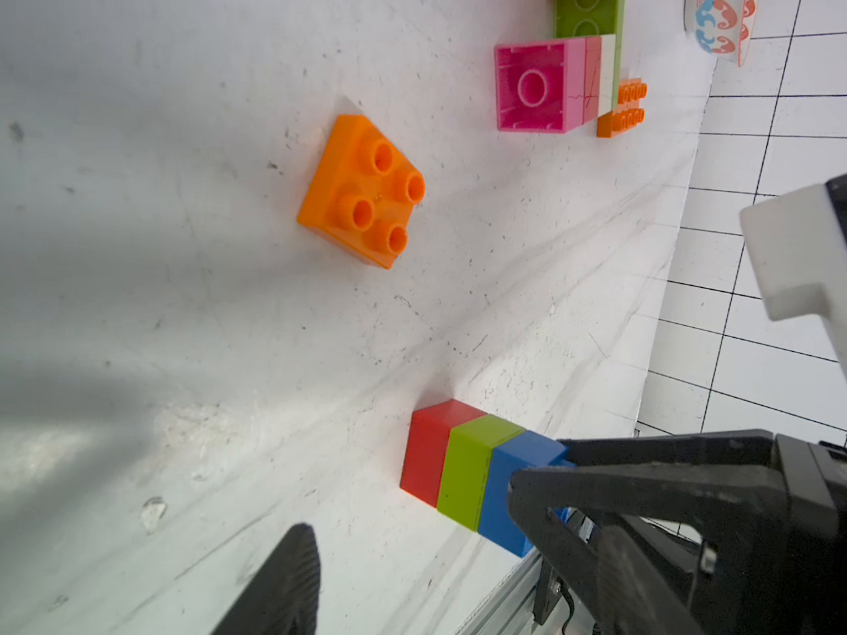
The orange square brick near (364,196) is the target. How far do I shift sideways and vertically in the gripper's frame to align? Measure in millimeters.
26 mm to the left; 56 mm up

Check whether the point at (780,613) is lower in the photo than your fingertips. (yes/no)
Yes

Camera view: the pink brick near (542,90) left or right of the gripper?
Right

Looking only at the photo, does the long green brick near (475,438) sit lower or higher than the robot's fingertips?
Higher

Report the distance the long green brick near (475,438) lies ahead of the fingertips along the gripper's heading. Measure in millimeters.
About 66 mm

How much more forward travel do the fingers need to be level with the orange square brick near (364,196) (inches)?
About 2.1 in

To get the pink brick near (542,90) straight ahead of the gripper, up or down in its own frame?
Up

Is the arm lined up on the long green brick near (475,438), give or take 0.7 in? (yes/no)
No

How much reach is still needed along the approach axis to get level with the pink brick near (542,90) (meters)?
About 0.134 m

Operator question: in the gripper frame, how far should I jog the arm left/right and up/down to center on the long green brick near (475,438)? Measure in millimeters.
4 mm to the right; 33 mm down

